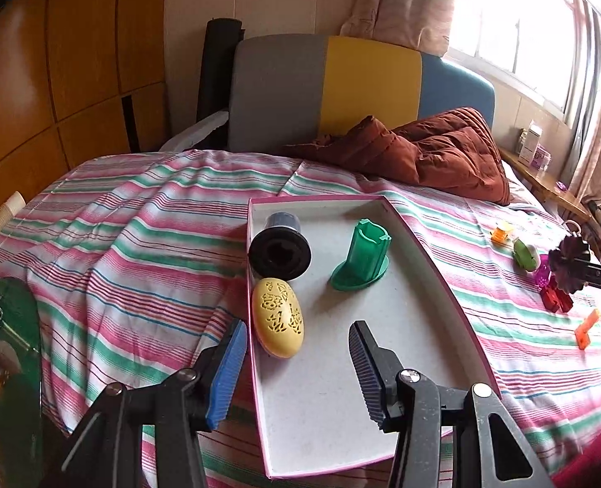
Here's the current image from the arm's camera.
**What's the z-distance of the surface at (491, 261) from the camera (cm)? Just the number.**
31.4

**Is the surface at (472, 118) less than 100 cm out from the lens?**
yes

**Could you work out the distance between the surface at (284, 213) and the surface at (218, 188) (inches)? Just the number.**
7.4

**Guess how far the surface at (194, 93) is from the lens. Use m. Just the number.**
1.140

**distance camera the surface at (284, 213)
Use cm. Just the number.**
27.4

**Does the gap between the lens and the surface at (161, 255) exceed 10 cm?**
yes

